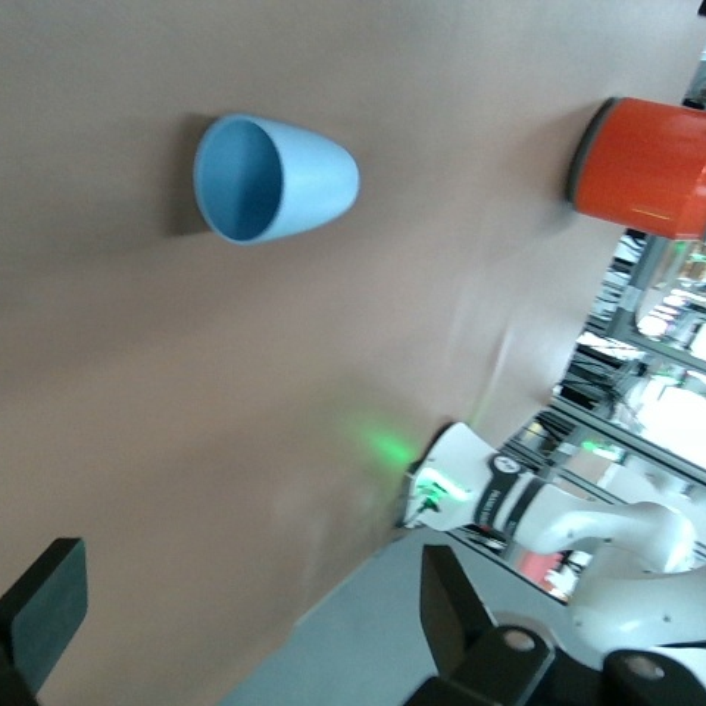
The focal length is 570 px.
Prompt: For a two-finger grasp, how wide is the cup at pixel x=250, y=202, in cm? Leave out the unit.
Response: 6.9

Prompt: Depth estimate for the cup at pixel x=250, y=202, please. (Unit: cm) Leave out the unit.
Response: 39.3

